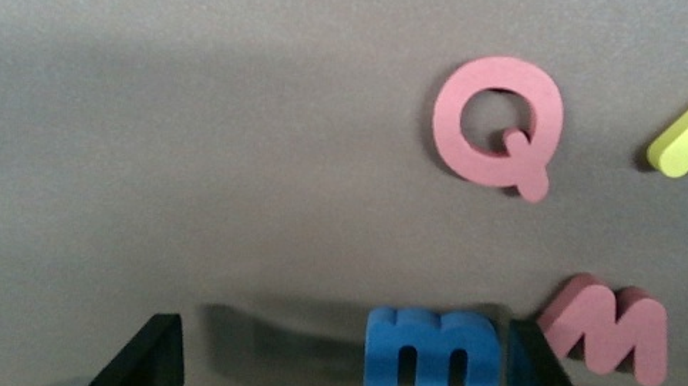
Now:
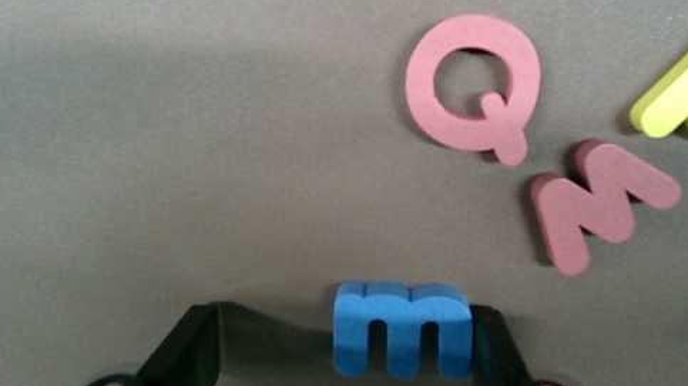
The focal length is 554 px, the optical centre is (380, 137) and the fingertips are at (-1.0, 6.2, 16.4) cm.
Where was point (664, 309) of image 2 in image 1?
[676, 340]
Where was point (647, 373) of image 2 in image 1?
out of view
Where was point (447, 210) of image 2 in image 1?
[469, 240]
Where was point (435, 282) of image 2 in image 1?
[458, 308]
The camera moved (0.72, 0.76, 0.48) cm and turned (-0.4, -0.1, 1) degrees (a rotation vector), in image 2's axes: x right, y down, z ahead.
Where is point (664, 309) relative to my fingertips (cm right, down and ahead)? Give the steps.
In image 1: (676, 340)
Lens distortion: small
With the camera's turn undone = (676, 340) rotated by (0.4, 0.1, -1) degrees = (680, 331)
Parallax in y = 331 - 309 = 22 px
Pixels from centre = 331 - 137 = 194 px
Depth = (focal length × move down - pixels from centre × move ahead) / parallax = (554 × 0.76 - 194 × 0.48) / 22 = (421.04 - 93.12) / 22 = 327.92 / 22 = 14.9 cm
Right of the camera = (x - centre x) × depth / focal length = (664 - 380) × 14.9 / 554 = 7.6 cm
Down from the camera = (y - centre y) × depth / focal length = (309 - 137) × 14.9 / 554 = 4.6 cm
From the fingertips = (right, down, depth) - fingertips = (7.6, 4.6, 14.9) - (-1.0, 6.2, 16.4) = (8.6, -1.6, -1.5) cm
Between the fingers? no
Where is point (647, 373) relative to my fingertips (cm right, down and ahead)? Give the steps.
In image 1: out of view, so can't triangulate
Depth by eye ≈ 15.1 cm
Right of the camera = (x - centre x) × depth / focal length = (647 - 380) × 15.1 / 554 = 7.3 cm
Down from the camera = (y - centre y) × depth / focal length = (373 - 137) × 15.1 / 554 = 6.4 cm
From the fingertips = (right, down, depth) - fingertips = (7.3, 6.4, 15.1) - (-1.0, 6.2, 16.4) = (8.3, 0.2, -1.3) cm
Between the fingers? no
